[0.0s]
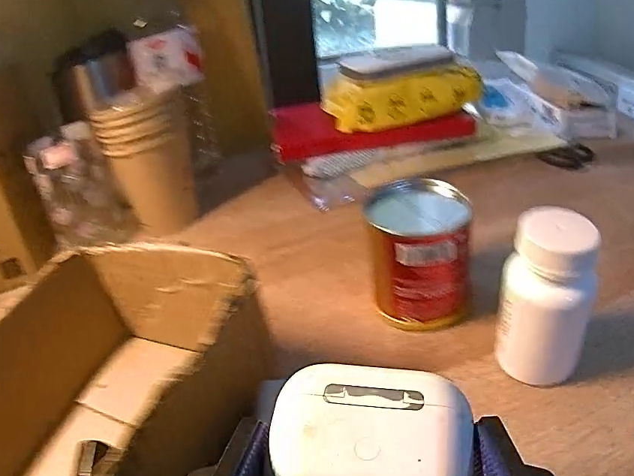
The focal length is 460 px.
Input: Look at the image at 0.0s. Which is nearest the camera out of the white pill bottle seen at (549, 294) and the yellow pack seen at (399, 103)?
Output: Should be the white pill bottle.
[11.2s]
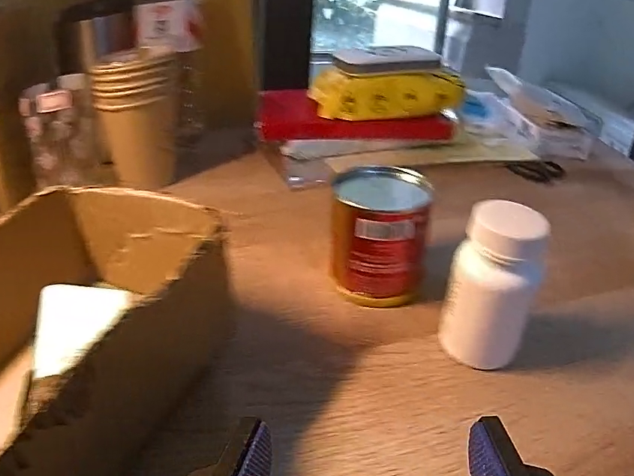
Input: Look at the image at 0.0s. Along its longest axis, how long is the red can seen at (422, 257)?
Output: around 8.1 centimetres
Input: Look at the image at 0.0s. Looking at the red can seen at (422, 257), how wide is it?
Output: Looks like 4.9 centimetres.
